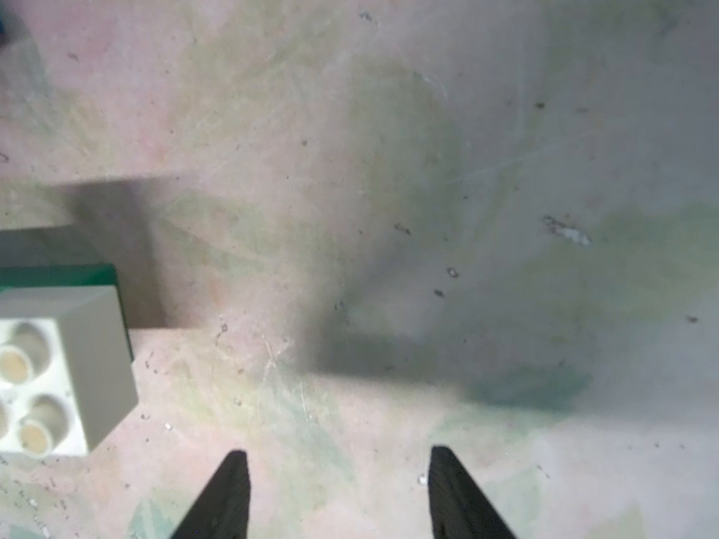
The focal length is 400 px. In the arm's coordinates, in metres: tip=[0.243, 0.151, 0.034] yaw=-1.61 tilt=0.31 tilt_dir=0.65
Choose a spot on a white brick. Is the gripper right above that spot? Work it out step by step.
White brick: at (34, 367)
Where the gripper would land: (345, 400)
Error right in the image ≈ -0.059 m
Error up in the image ≈ 0.027 m
Image right, in the arm's axes = (cos(yaw), sin(yaw)) = (cos(-1.61), sin(-1.61)) = (-0.039, -0.999)
Image up, in the arm's axes = (-sin(yaw), cos(yaw)) = (0.999, -0.039)
Move = error right × image right + error up × image up = -0.059 × (-0.039, -0.999) + 0.027 × (0.999, -0.039) = (0.029, 0.058) m
Target = tip + move = (0.243, 0.151) + (0.029, 0.058) = (0.272, 0.209) m
Length of the move = √(0.029² + 0.058²) = 0.065 m
Lined up (within 0.02 m)? 0.065 ≥ 0.02, so no
